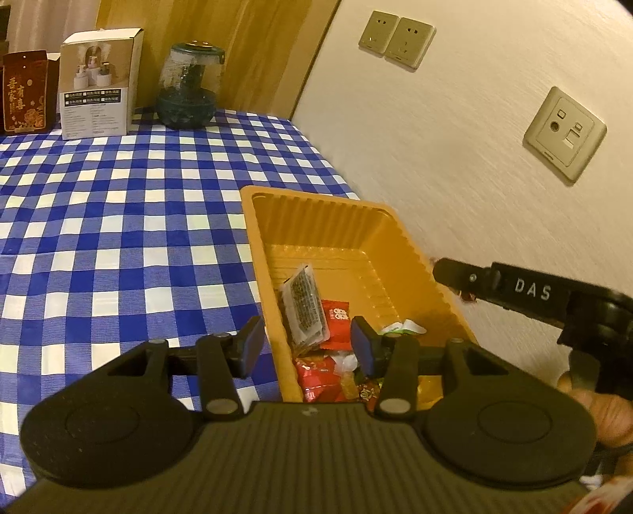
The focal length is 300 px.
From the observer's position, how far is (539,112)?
0.24 meters

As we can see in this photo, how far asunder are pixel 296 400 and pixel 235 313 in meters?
0.13

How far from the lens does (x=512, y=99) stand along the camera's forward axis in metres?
0.27

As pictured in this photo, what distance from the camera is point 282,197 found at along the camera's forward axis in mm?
329

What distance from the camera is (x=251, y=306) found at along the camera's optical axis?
0.29m

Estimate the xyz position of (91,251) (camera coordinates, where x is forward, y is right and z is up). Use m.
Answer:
(0.254, -0.230, -0.002)

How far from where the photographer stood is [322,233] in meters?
0.37

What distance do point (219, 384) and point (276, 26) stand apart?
67.9 cm

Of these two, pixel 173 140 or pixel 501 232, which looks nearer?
pixel 501 232

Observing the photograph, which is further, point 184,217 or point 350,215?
point 350,215

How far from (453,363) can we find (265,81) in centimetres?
69.1

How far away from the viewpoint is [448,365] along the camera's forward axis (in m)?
0.08

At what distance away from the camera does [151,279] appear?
0.865 feet

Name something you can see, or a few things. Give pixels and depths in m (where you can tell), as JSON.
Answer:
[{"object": "red box", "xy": [26, 97]}, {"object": "dark glass jar", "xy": [190, 87]}, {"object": "white box", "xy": [99, 85], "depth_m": 0.333}, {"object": "blue-and-white checked cloth", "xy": [119, 222], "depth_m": 0.296}, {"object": "dark see-through packet", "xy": [305, 307]}, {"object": "red packet", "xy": [335, 316], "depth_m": 0.269}]

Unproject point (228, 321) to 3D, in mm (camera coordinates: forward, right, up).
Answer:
(264, -75, -67)

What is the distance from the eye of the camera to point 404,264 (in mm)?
353

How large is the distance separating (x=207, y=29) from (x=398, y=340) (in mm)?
640

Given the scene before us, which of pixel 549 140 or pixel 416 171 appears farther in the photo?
pixel 416 171
